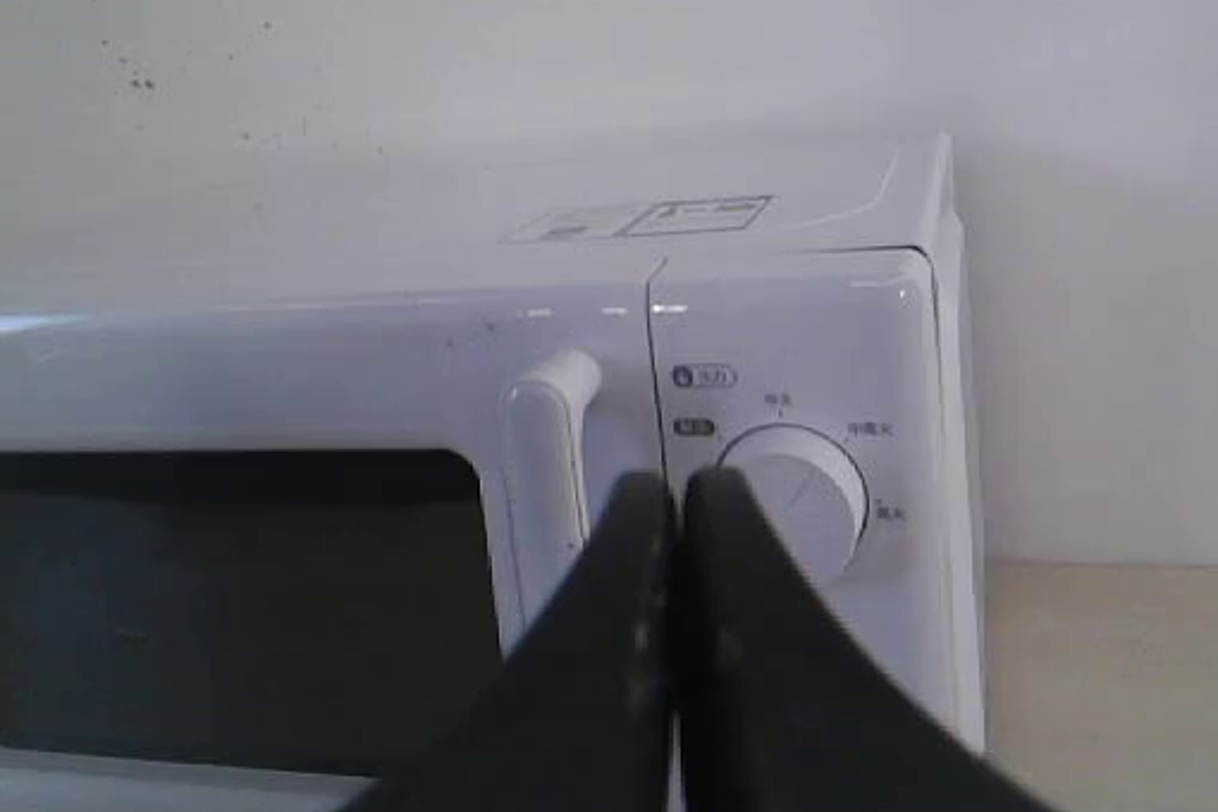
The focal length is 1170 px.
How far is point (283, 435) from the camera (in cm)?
39.2
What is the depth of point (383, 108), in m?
0.70
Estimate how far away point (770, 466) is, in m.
0.33
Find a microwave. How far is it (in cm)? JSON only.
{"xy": [275, 445], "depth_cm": 39.4}
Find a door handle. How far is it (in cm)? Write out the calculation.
Location: (548, 402)
Opposite edges: (508, 481), (584, 487)
Span in pixels = √((584 − 508)² + (487 − 481)²) = 76 px
Actual span ≈ 2.2 cm
Depth = focal length × actual span / span in pixels = 1170 × 2.2 / 76 = 33.9 cm
